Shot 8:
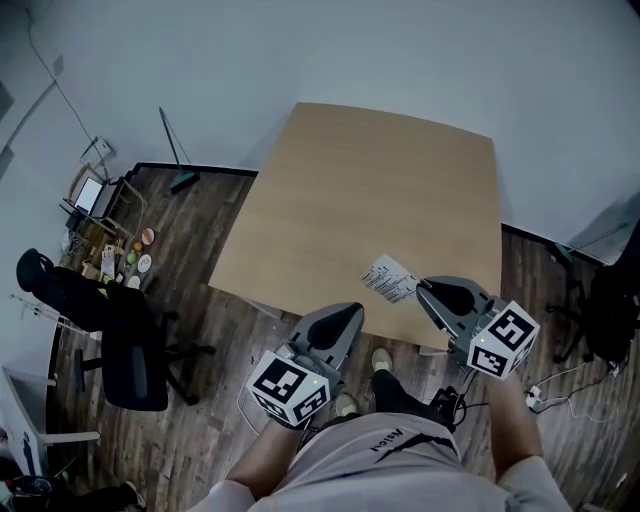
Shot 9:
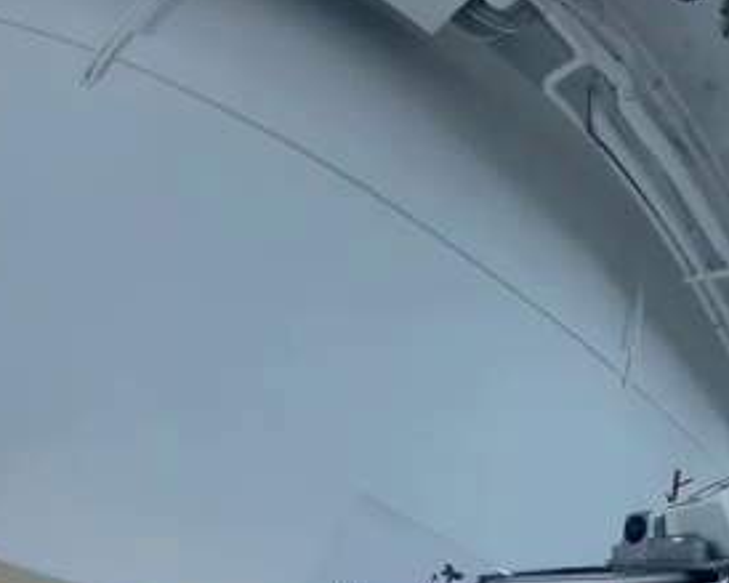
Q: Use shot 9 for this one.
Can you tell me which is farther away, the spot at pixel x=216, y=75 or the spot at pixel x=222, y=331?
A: The spot at pixel x=216, y=75.
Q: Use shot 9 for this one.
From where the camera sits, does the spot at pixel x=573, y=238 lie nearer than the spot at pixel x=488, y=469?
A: No.
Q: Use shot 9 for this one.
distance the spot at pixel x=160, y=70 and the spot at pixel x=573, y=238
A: 1.79m.
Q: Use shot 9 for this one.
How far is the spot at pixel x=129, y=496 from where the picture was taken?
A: 0.80m.
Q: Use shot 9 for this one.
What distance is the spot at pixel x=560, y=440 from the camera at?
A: 1.47m.
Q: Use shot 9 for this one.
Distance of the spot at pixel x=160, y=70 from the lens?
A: 1.15m.
